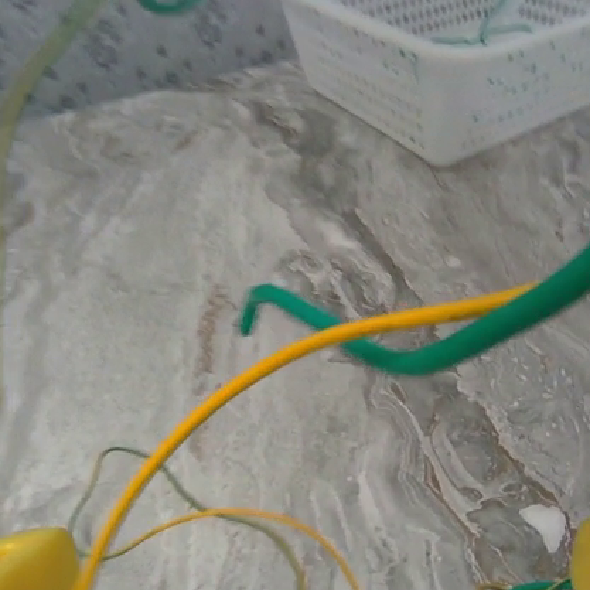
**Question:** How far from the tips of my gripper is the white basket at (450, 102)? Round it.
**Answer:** 35 cm

